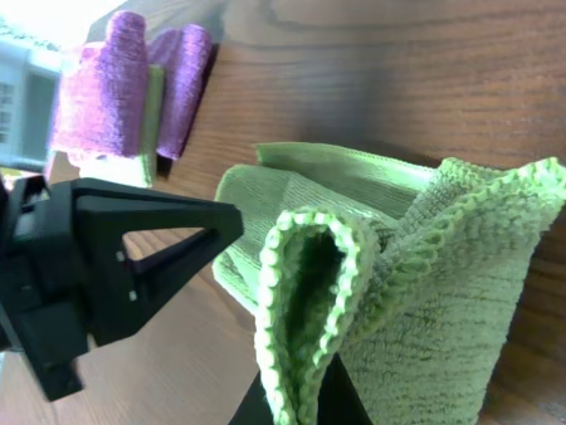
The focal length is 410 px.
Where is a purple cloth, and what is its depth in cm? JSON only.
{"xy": [103, 88], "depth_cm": 34.7}
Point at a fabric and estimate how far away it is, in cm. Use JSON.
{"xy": [117, 169], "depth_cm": 40.9}
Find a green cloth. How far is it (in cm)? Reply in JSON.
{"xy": [351, 287], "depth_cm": 7.3}
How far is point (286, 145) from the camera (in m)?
0.262
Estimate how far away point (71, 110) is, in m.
0.381
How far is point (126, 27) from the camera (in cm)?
34.6
